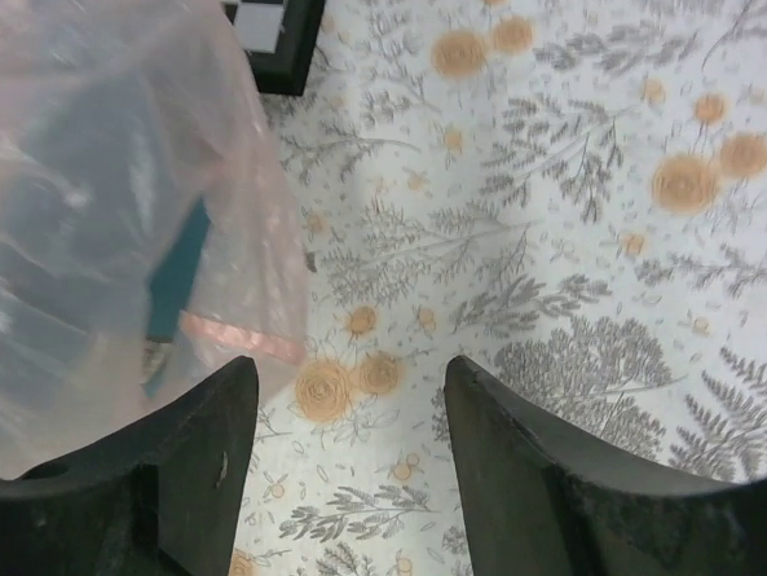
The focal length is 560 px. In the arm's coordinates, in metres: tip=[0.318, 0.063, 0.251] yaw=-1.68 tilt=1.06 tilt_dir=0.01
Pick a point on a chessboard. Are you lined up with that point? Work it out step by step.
Chessboard: pixel (273, 9)
Where the gripper would land, going straight down: (426, 387)
Offset right in the picture ≈ -0.100 m
Offset up in the picture ≈ 0.273 m
Picture right, in the arm's axes = (cos(yaw), sin(yaw)) = (cos(-1.68), sin(-1.68)) = (-0.109, -0.994)
Picture up, in the arm's axes = (-sin(yaw), cos(yaw)) = (0.994, -0.109)
Move = offset right × picture right + offset up × picture up = -0.100 × (-0.109, -0.994) + 0.273 × (0.994, -0.109) = (0.282, 0.070) m
Goal = tip + move = (0.318, 0.063) + (0.282, 0.070) = (0.600, 0.133) m
Length of the move = √(0.282² + 0.070²) = 0.291 m
Lined up (within 0.02 m)? 0.291 ≥ 0.02, so no
